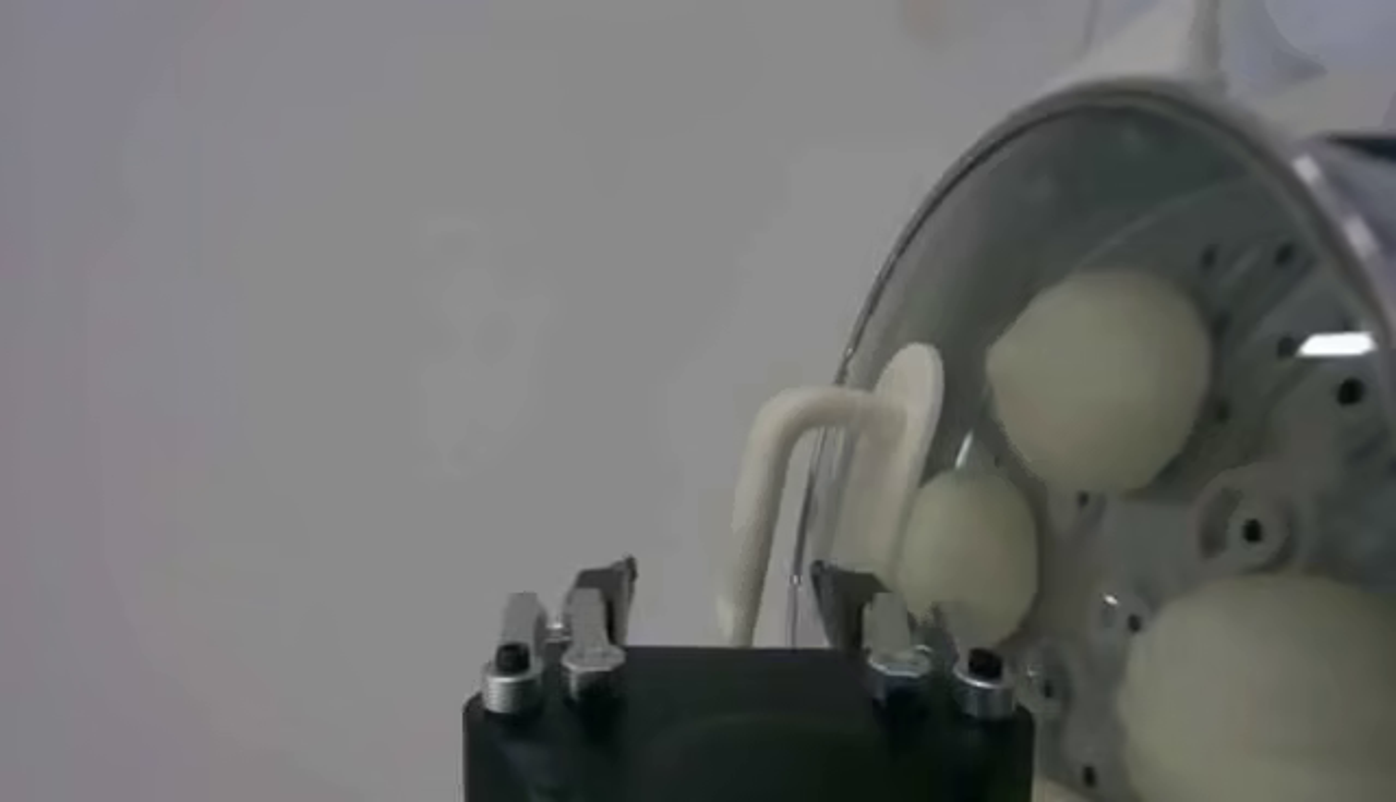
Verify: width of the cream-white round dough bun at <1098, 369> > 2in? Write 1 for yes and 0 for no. 1
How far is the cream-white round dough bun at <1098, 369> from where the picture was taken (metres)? 0.236m
